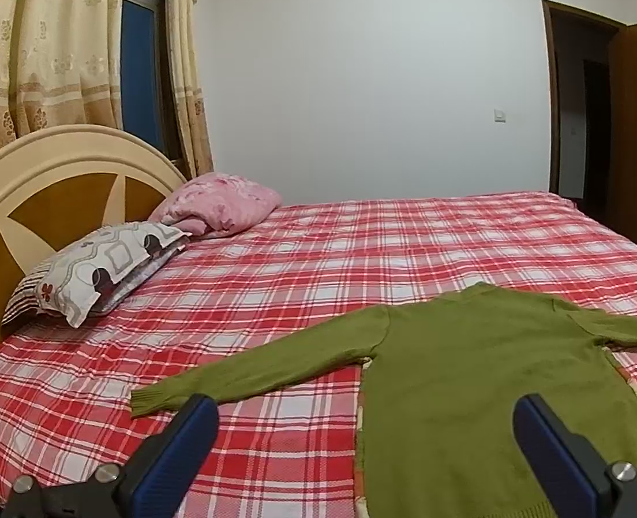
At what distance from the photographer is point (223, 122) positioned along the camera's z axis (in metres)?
2.26

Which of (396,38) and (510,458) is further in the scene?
(396,38)

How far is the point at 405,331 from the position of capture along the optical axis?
57.6cm

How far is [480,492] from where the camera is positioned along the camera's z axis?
0.27 meters

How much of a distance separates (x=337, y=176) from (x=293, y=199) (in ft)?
1.12

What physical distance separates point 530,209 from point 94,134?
1.77 m

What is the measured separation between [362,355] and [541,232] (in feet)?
2.82

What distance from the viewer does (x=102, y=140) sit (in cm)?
113.6

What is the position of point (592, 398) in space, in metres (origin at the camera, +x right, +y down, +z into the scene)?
(0.360, 0.179, 0.335)

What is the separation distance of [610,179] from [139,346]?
3.51 m

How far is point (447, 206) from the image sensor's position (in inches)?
56.17

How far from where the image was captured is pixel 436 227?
1143 mm

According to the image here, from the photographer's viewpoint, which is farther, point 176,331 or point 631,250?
point 631,250

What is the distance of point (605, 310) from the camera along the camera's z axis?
1.743 feet

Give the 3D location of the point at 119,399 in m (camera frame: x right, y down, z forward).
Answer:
(-0.330, 0.214, 0.471)

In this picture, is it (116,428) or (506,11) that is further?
(506,11)

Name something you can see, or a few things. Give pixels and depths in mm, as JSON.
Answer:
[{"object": "red-and-white plaid bed", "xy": [317, 271], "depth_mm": 858}]

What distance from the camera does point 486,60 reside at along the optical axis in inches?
79.39
